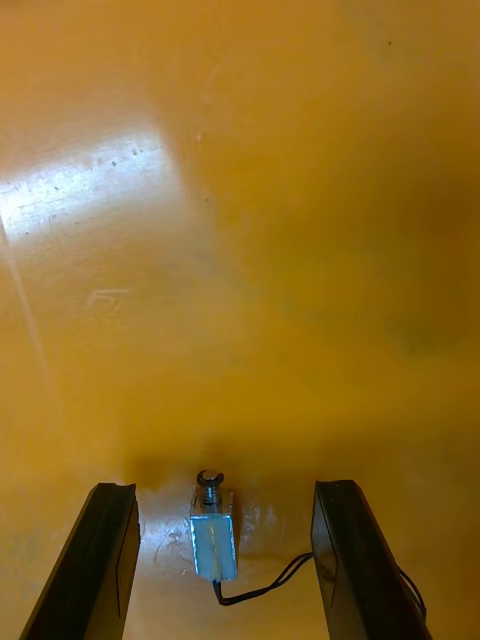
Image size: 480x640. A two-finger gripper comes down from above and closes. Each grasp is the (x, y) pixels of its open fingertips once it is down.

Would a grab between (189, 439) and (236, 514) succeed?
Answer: No

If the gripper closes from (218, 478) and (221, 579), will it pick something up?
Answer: No

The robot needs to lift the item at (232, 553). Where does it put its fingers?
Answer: [[157, 530], [277, 529]]

